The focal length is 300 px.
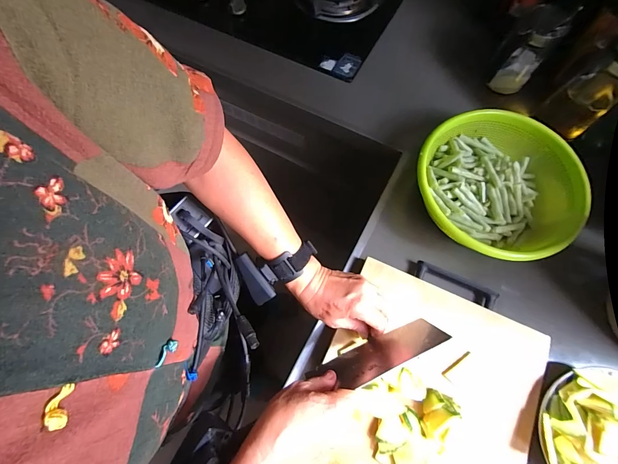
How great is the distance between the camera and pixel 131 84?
19.1cm

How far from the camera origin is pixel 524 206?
0.48 m

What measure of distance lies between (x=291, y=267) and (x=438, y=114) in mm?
425

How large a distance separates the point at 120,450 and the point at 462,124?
1.908 feet

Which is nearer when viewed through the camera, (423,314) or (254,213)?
(254,213)

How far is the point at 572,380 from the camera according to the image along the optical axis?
396mm

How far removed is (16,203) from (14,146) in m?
0.03

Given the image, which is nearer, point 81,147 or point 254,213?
point 81,147

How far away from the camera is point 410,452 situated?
36.6 centimetres

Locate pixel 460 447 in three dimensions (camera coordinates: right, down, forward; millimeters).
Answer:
(192, 272, 380)

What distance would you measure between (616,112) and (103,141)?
27.48 inches

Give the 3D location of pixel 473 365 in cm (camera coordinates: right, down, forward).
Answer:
(22.9, 18.6, 41.8)

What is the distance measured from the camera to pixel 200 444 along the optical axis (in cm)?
27.1

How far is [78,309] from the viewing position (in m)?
0.16

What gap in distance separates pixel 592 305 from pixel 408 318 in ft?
1.21

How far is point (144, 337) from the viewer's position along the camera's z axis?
0.20m

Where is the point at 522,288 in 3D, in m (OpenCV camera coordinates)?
(0.336, 0.089, 0.474)

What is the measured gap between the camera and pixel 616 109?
47.6 cm

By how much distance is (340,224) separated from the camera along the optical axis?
3.276 feet

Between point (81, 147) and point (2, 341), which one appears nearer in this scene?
point (2, 341)

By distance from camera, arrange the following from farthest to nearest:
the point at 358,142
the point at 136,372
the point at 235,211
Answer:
the point at 358,142 > the point at 235,211 > the point at 136,372

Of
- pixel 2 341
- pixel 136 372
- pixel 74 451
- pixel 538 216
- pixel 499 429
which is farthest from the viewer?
pixel 538 216

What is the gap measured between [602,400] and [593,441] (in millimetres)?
52
